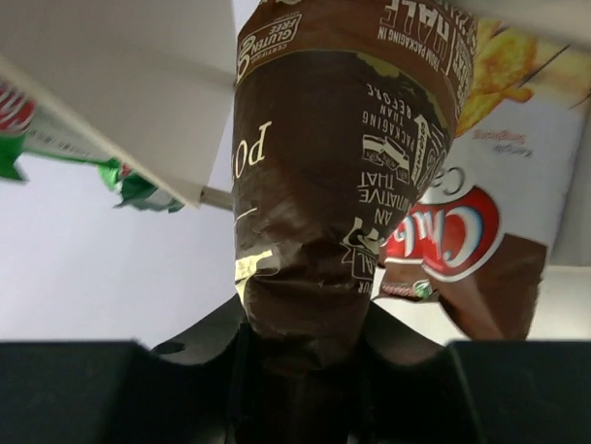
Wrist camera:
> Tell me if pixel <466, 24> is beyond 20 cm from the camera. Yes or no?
No
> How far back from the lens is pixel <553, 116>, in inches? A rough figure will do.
Approximately 9 in.
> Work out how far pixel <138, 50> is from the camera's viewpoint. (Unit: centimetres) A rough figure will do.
21 cm from the camera.
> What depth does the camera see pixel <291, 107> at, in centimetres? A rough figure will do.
Approximately 9 cm.
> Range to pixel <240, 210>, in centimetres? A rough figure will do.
That's 10 cm.
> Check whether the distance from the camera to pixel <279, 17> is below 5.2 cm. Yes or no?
No
